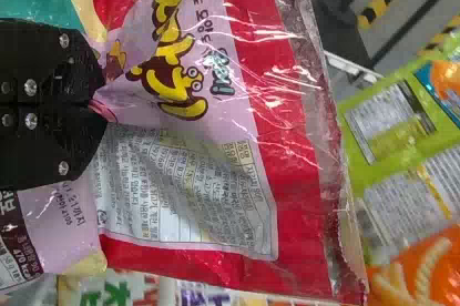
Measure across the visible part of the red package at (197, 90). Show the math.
Actual span ≈ 8.7 cm
Edge pixels: (96, 108), (325, 69)
Span in the image = √((325 − 96)² + (108 − 69)²) = 232 px
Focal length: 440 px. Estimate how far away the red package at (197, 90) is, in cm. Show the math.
Depth = focal length × actual span ÷ span in the image = 440 × 8.7 ÷ 232 = 16.5 cm
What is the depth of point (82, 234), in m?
0.18
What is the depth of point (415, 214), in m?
0.36
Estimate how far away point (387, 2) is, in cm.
309.0
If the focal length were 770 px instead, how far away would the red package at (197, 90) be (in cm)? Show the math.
Depth = focal length × actual span ÷ span in the image = 770 × 8.7 ÷ 232 = 28.9 cm
